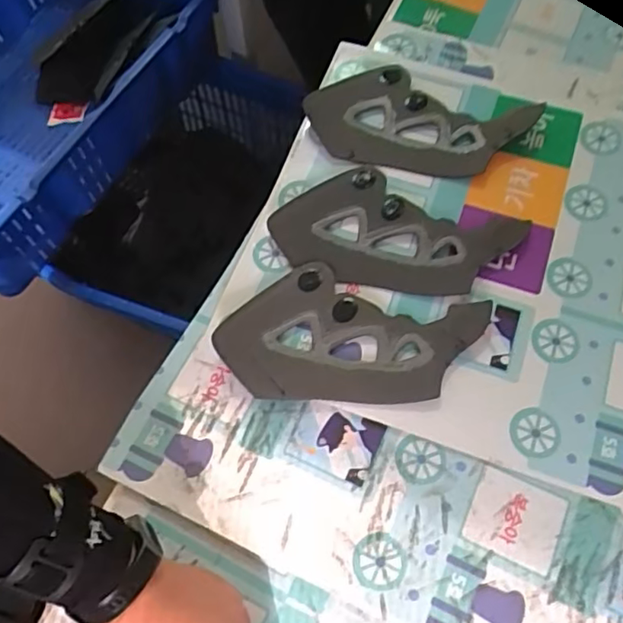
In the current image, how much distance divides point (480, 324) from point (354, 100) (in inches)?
11.08

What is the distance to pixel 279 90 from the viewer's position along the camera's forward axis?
3.992ft

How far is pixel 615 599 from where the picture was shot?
44.2 centimetres

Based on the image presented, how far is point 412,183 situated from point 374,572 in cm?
36.0

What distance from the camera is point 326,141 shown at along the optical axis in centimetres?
63.5

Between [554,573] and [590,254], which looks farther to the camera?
[590,254]

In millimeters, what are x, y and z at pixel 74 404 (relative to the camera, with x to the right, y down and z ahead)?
(-529, 208, 1348)

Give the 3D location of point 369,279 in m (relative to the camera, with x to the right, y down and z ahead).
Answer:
(0.053, -0.030, 0.554)

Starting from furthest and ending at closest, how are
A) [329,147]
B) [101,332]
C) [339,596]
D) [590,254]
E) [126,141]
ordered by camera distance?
[101,332] → [126,141] → [329,147] → [590,254] → [339,596]

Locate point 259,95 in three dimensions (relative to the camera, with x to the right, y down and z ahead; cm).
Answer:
(-10.8, -44.5, 124.5)

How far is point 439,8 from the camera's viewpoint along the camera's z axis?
2.364 ft

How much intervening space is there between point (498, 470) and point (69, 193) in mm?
774

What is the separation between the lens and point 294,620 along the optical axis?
44.5 cm

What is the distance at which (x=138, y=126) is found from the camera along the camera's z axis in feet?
3.315

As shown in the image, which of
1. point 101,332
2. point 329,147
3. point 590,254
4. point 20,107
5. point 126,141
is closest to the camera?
point 590,254

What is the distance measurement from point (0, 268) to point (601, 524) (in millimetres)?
857

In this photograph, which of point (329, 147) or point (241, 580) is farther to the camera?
point (329, 147)

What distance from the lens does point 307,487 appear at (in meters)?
0.477

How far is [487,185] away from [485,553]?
343 millimetres

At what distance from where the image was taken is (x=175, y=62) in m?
1.063

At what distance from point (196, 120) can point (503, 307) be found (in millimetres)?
1014

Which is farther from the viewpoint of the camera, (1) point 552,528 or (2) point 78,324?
(2) point 78,324

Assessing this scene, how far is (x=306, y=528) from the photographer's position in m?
0.464
